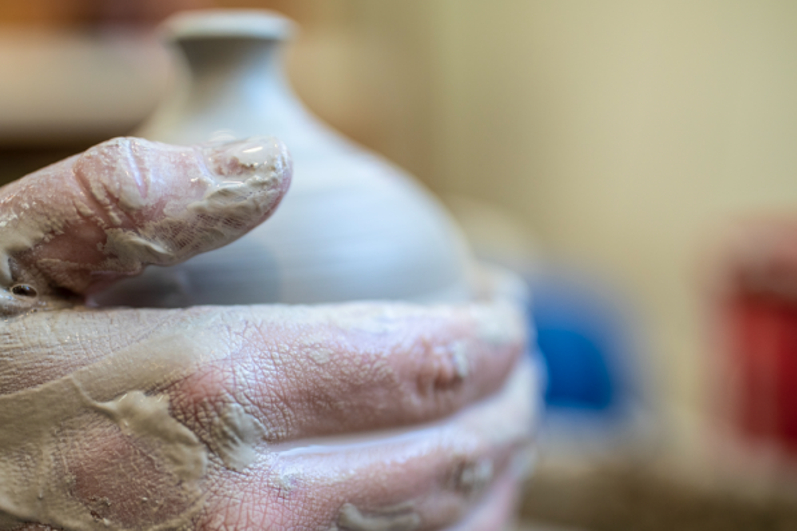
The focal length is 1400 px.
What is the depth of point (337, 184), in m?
0.285
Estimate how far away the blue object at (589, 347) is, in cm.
70.5
